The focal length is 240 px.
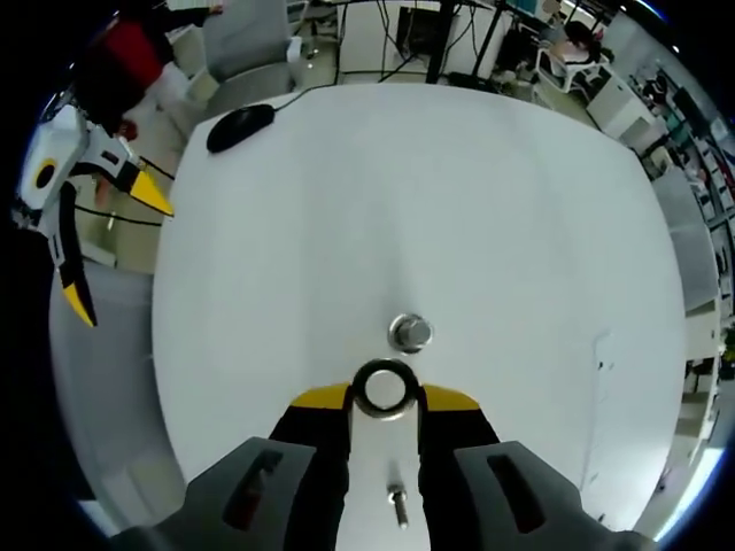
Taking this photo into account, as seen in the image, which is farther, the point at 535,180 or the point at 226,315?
the point at 535,180

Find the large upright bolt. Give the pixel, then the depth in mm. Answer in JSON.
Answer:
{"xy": [410, 333], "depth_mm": 154}

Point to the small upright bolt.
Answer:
[396,505]

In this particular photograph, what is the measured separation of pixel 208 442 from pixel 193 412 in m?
0.04

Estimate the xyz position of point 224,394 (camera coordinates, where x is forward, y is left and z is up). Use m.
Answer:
(0.195, 0.156, -0.116)

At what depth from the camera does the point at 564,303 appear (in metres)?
0.23

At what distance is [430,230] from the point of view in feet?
0.79

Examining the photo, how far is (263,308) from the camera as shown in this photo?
21.7cm

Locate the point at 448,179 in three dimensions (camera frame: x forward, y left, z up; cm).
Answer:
(25.6, -8.2, 11.6)

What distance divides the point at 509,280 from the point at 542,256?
63 mm

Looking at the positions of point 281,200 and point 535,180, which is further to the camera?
point 535,180

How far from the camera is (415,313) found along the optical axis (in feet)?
0.72

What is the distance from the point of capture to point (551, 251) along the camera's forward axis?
242 mm

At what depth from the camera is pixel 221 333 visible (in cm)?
20.9

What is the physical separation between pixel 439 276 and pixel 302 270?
0.430 feet

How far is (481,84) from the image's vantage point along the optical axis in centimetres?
125.7

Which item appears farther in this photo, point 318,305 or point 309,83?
point 309,83

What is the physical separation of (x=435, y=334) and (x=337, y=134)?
0.26 meters

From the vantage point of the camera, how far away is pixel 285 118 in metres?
0.27
